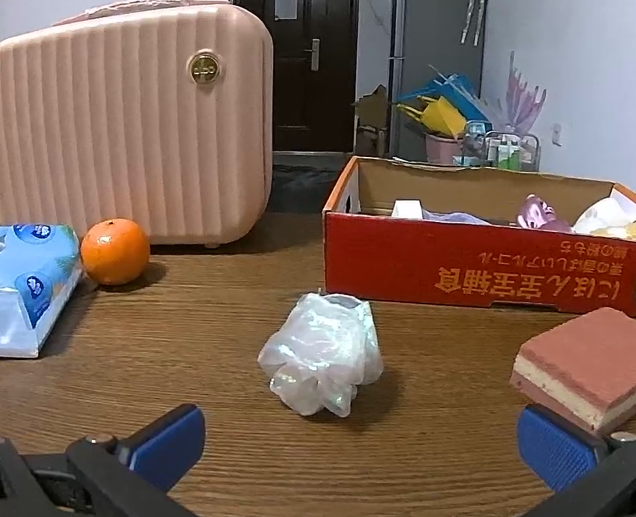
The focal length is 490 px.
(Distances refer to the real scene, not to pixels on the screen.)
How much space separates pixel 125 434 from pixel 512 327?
10.96 inches

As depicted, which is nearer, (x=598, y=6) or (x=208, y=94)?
(x=208, y=94)

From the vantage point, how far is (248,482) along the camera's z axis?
0.218m

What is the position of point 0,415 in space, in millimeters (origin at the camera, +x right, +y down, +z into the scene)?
(-202, 94, 251)

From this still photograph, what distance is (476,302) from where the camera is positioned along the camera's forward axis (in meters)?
0.375

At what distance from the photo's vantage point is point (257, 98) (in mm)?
441

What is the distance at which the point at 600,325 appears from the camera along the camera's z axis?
28.5 centimetres

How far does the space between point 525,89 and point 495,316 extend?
208.7cm

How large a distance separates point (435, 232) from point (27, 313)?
0.983 feet

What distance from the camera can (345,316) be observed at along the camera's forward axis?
25.5cm

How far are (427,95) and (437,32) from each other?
0.462 m

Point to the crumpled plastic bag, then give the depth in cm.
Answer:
(322,352), 23.7 cm

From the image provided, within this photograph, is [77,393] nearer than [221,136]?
Yes

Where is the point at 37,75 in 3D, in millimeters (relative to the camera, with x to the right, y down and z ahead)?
(-278, -182, 403)

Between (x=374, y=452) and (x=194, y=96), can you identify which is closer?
(x=374, y=452)

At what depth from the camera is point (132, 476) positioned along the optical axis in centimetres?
8.0

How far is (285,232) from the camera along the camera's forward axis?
53.8 centimetres

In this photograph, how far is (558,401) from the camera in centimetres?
24.6
